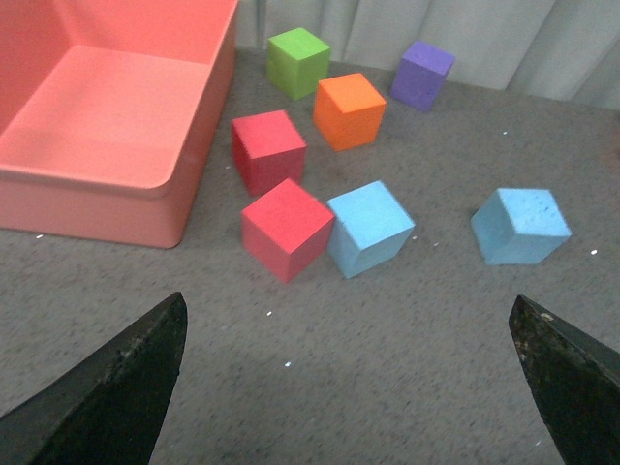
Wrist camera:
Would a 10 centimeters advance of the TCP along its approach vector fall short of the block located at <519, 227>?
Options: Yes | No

Yes

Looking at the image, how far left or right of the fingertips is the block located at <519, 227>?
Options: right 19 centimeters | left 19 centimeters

right 19 centimeters

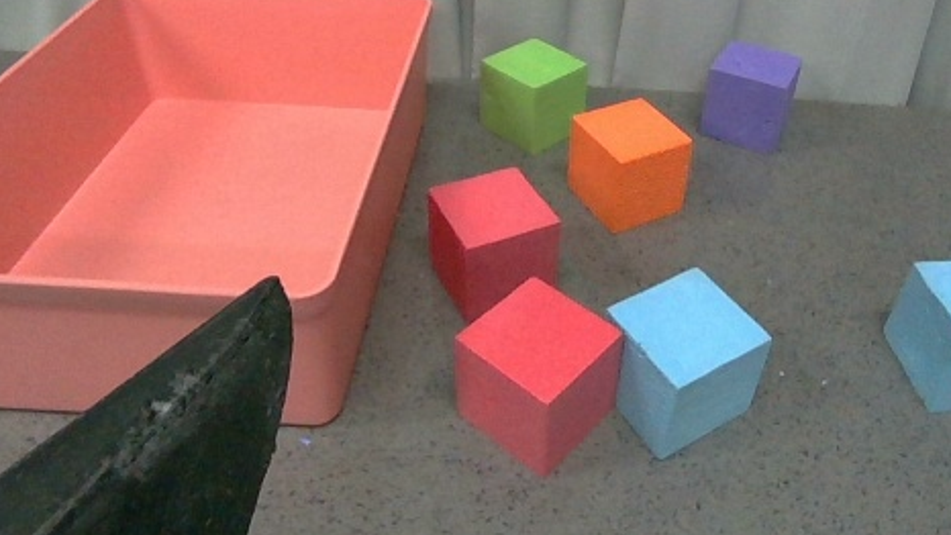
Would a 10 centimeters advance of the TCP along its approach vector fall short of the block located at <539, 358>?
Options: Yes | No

Yes

